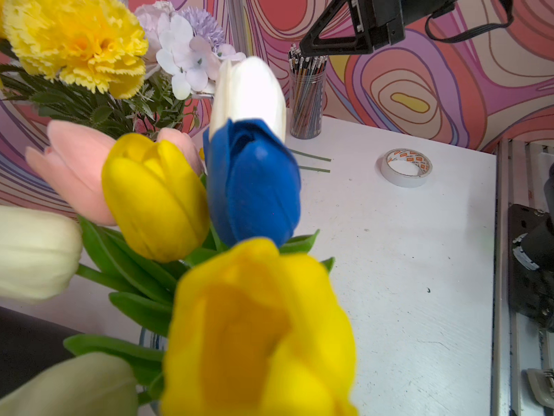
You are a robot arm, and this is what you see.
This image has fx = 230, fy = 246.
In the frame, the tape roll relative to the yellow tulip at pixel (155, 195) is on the right.
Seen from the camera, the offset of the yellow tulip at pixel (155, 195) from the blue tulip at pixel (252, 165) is 3cm to the left, 1cm down and 1cm forward.
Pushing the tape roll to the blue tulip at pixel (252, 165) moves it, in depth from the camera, closer
